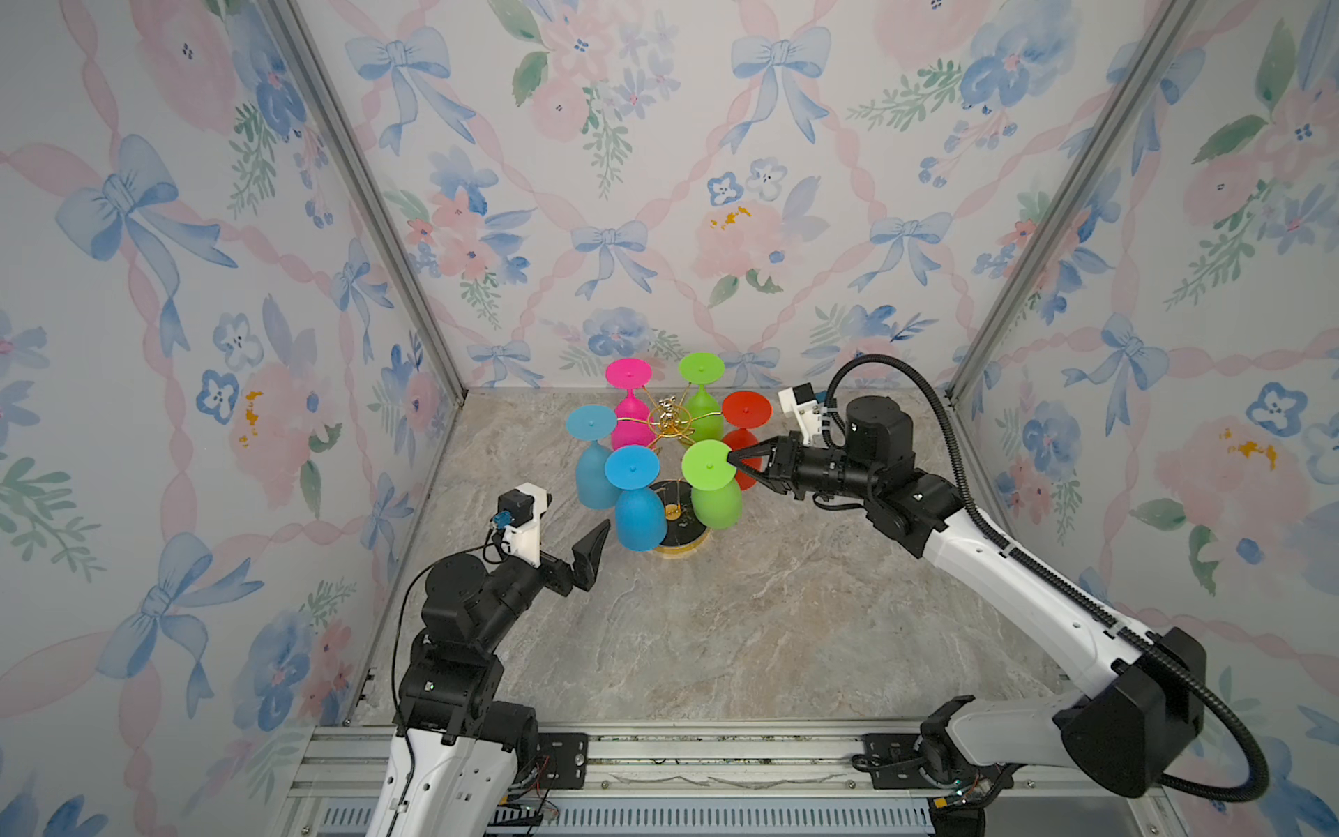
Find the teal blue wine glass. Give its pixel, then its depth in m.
(592, 423), 0.772 m
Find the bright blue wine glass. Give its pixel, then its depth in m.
(641, 514), 0.774 m
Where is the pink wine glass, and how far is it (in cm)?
(634, 424), 77.6 cm
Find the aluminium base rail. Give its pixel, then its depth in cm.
(752, 777), 75.1 cm
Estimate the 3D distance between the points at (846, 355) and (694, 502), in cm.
60.8
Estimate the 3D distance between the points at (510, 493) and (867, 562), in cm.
68.6
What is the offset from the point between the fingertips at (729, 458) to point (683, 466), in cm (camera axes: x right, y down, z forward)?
-6.3, 1.2, 0.6
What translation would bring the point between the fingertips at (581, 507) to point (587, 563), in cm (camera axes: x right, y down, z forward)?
2.1, 5.5, -8.1
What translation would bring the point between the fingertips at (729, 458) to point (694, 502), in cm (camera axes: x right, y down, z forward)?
-4.4, 7.0, 9.5
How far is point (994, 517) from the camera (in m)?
1.044
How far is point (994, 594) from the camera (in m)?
0.495
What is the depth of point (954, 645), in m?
0.868
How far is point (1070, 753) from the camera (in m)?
0.466
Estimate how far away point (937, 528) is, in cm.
52.7
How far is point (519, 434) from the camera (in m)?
1.153
